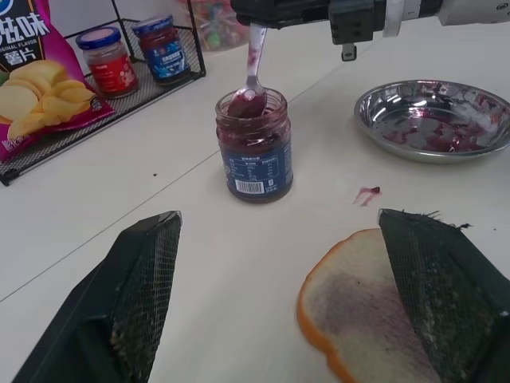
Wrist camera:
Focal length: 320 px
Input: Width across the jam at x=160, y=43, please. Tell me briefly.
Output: Close to 5.2 centimeters.
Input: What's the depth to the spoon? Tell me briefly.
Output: Its depth is about 22.8 centimeters.
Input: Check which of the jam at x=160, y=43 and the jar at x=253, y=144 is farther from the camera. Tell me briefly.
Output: I think the jam.
